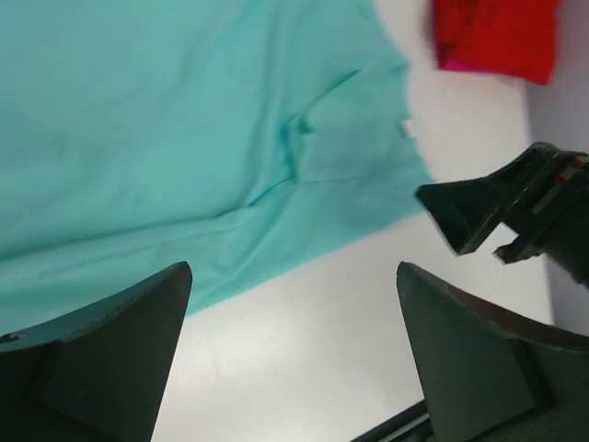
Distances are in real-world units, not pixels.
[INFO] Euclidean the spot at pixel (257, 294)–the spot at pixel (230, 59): 26.1 centimetres.
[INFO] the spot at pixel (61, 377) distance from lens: 6.8 centimetres.
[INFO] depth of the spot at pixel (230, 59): 39.2 centimetres.
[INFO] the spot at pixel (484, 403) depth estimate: 8.0 centimetres.
